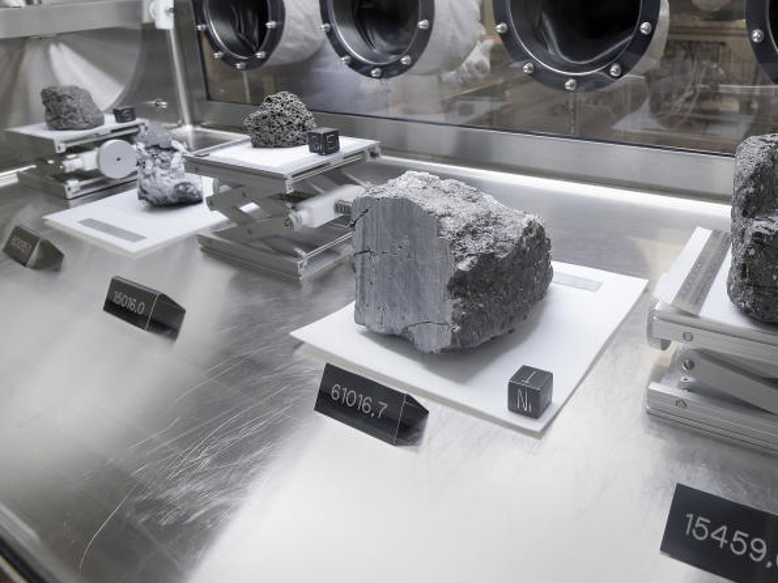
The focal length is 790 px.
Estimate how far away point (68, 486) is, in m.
0.459
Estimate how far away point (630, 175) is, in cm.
85.7
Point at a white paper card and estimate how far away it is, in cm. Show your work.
Location: (501, 357)
Endpoints: (292, 336), (624, 318)
Apparent span = sqrt((624 - 292)^2 + (336 - 318)^2) = 332 px
True span ≈ 23.4 cm
Depth = focal length * true span / apparent span = 790 * 23.4 / 332 = 55.7 cm
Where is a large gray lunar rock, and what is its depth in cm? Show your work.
Location: (443, 263)
Endpoints: (355, 239), (545, 286)
Apparent span = sqrt((545 - 355)^2 + (286 - 239)^2) = 196 px
True span ≈ 13.5 cm
Depth = focal length * true span / apparent span = 790 * 13.5 / 196 = 54.4 cm
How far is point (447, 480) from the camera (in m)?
0.445
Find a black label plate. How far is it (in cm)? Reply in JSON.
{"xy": [743, 544], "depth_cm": 38.8}
